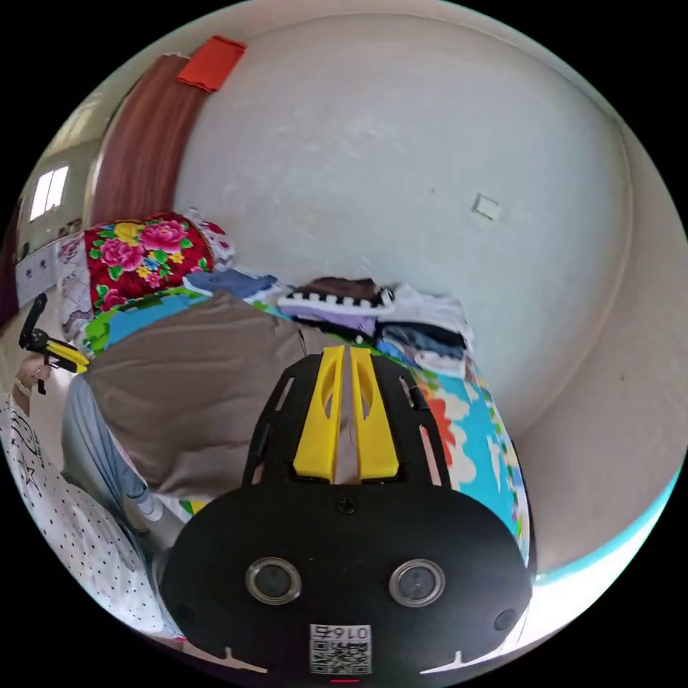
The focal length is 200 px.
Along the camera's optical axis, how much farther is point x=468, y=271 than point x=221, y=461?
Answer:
Roughly 0.598 m
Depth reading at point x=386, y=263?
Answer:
Roughly 1.002 m
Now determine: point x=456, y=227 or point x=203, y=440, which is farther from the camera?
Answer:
Point x=456, y=227
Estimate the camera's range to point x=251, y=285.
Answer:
Roughly 0.934 m
